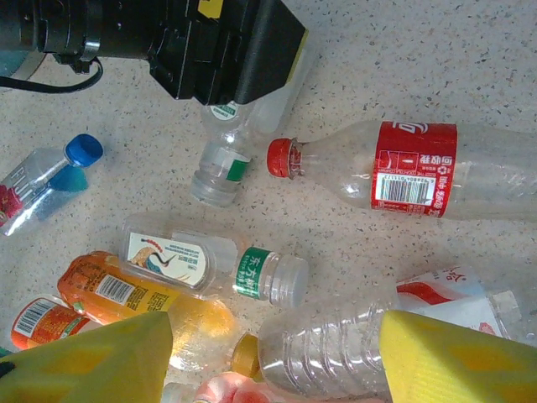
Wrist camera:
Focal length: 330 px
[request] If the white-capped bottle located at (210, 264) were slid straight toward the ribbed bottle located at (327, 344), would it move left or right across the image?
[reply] right
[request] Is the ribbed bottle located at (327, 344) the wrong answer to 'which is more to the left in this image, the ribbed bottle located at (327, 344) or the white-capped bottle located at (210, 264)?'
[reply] yes
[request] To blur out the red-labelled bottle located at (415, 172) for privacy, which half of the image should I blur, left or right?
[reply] right
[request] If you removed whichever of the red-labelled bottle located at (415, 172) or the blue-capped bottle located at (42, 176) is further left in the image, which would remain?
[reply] the red-labelled bottle
